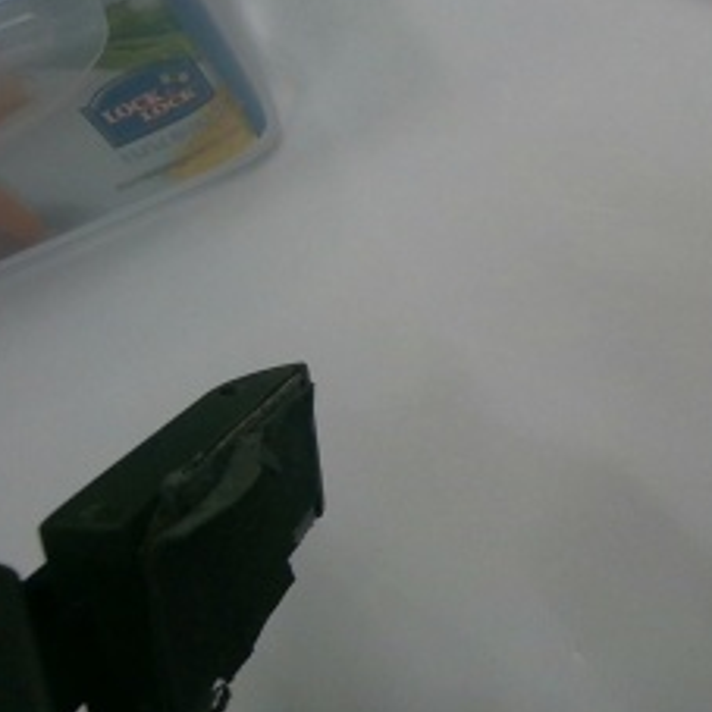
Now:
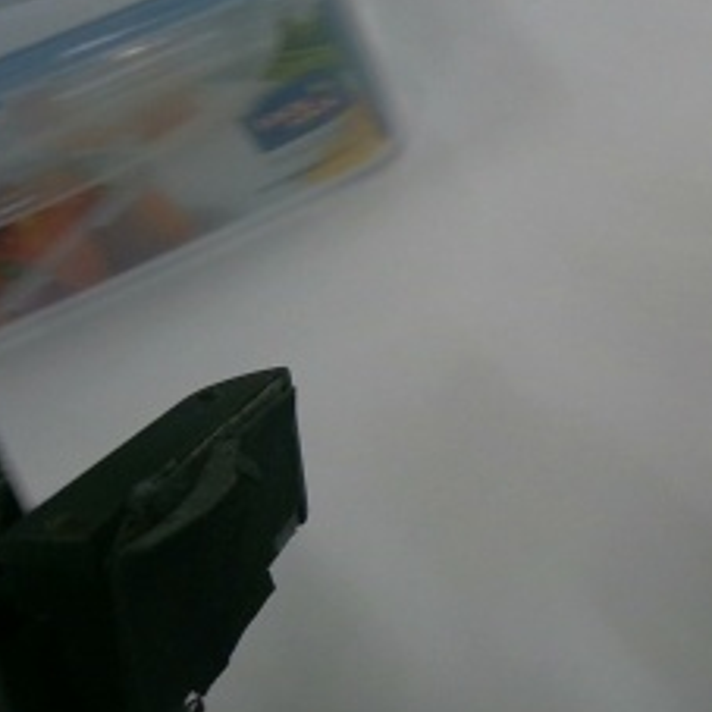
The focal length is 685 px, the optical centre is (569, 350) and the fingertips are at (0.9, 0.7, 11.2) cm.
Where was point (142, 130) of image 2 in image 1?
out of view
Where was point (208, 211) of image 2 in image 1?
[61, 209]
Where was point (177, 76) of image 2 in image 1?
out of view
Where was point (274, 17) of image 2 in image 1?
[104, 1]
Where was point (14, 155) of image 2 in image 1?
out of view
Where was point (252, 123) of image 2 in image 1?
[100, 115]
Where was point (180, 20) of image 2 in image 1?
out of view
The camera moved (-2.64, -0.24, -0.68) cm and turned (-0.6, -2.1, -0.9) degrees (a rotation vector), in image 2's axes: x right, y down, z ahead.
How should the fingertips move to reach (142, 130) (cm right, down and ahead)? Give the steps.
Same point in image 1: out of view, so can't triangulate
Depth by eye: about 16.5 cm
Right of the camera: about -10.4 cm
Down from the camera: about -5.4 cm
Offset = (right, down, depth) - fingertips = (-10.4, -5.4, 16.5) - (0.9, 0.7, 11.2) = (-11.3, -6.1, 5.3) cm
Between the fingers? no
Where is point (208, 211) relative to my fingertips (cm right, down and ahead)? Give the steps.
Same point in image 1: (61, 209)
Lens distortion: small
With the camera's turn undone = (61, 209) rotated by (0.6, 2.1, 0.9) degrees = (100, 198)
Parallax in x = 100 - 208 = -108 px
Pixels from centre = 100 - 569 = -469 px
Depth = (focal length * move right - pixels from centre * move ahead) / parallax = (685 * (-2.64) - (-469) * (-0.68)) / (-108) = (-1808.4 - 318.92) / (-108) = -2127.32 / (-108) = 19.7 cm
Right of the camera = (x - centre x) * depth / focal length = (208 - 569) * 19.7 / 685 = -10.4 cm
Down from the camera = (y - centre y) * depth / focal length = (211 - 350) * 19.7 / 685 = -4.0 cm
Offset = (right, down, depth) - fingertips = (-10.4, -4.0, 19.7) - (0.9, 0.7, 11.2) = (-11.3, -4.7, 8.5) cm
Between the fingers? no
